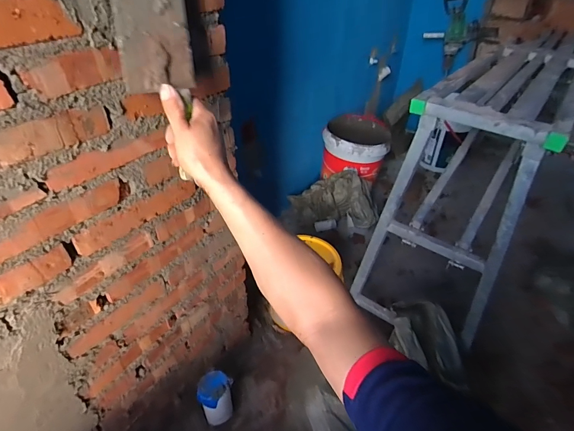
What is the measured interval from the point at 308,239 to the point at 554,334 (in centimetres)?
90.3

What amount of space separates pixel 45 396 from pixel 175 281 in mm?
275

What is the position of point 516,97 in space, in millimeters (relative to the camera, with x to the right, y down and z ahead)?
(504, -259, 754)

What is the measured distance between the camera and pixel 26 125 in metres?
0.403

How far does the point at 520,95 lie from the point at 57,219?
0.930m

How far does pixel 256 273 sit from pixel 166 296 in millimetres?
351

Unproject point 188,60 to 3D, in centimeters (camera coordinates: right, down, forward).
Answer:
(-14.3, -22.4, 50.1)

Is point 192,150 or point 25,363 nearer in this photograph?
point 192,150

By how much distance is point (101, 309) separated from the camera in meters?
0.597

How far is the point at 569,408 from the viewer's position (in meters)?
0.999

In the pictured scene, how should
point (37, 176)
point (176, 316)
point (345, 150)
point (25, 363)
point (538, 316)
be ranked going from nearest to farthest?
point (37, 176), point (25, 363), point (176, 316), point (538, 316), point (345, 150)

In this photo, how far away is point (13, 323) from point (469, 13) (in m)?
2.217

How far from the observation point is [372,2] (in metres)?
1.592

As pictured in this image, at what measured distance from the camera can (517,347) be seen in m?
1.101

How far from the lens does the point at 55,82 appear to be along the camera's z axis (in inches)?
16.30

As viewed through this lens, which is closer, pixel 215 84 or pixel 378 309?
pixel 215 84

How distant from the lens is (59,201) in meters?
0.468

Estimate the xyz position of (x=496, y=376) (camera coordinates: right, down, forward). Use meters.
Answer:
(0.647, 0.497, 1.063)

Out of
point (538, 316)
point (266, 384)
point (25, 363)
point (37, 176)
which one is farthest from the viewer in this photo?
point (538, 316)

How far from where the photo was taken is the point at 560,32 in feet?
4.214

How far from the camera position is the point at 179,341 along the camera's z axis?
819mm

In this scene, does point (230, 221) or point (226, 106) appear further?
point (226, 106)

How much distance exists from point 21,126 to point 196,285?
1.599 feet
